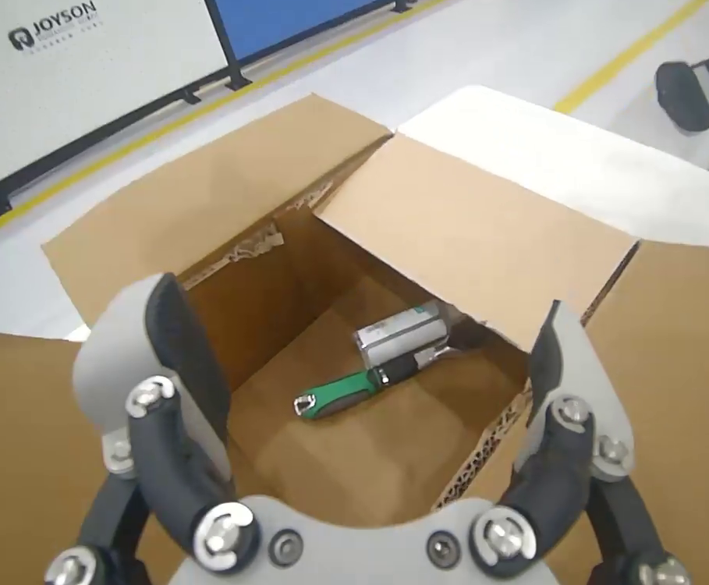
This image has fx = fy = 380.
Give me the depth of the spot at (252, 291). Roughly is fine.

Looks like 33 centimetres.

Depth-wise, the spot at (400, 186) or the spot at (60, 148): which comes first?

The closer one is the spot at (400, 186).

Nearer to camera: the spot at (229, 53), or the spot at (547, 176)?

The nearer one is the spot at (547, 176).

